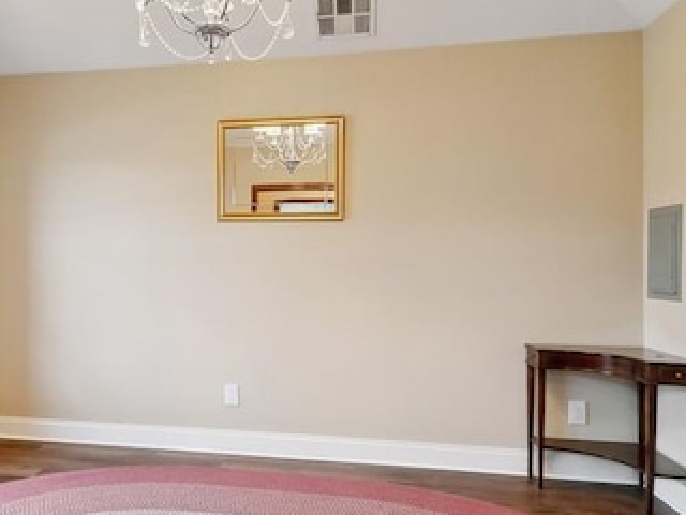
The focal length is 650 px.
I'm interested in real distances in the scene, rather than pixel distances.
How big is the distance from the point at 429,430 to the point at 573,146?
6.01 feet

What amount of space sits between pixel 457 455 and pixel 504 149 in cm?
182

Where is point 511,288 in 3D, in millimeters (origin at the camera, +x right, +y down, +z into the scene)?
(940, 185, 4040)

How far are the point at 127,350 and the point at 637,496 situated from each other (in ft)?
9.85

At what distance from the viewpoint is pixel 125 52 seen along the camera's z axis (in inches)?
156

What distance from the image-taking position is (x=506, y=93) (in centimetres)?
406

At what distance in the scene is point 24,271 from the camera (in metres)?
4.14

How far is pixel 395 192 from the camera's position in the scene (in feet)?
13.3

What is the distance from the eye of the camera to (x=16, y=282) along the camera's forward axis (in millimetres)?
4139

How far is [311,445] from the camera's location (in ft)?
13.2

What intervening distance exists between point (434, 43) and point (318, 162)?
0.95 meters

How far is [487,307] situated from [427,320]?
35 cm

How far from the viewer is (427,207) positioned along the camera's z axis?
13.3ft

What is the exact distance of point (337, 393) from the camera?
4.06 metres

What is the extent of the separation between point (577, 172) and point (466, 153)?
24.1 inches

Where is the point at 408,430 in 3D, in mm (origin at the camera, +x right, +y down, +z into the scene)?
(367, 1042, 4041)

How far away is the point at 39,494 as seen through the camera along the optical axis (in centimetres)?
300

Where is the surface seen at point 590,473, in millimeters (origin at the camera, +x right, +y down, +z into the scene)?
(1336, 1206, 3938)
